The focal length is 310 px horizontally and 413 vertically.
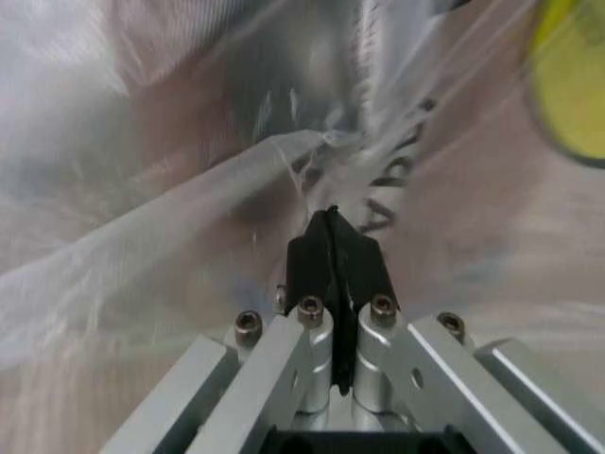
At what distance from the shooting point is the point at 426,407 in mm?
73
